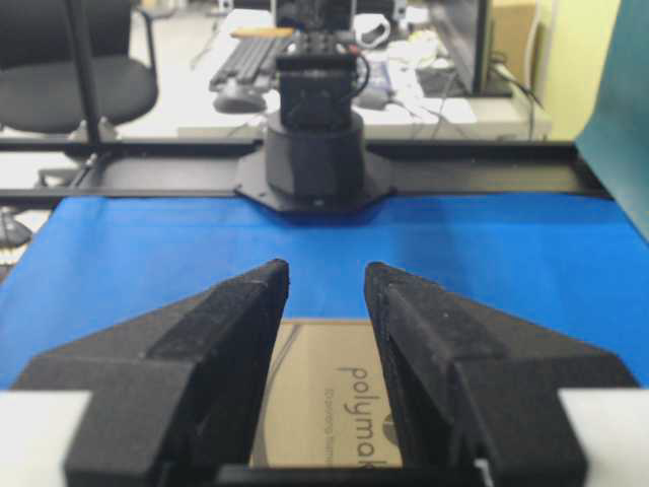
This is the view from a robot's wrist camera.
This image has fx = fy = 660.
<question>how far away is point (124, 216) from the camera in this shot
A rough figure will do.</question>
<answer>62 cm</answer>
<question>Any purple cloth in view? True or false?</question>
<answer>false</answer>
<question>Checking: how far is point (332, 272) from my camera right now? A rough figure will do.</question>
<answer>54 cm</answer>
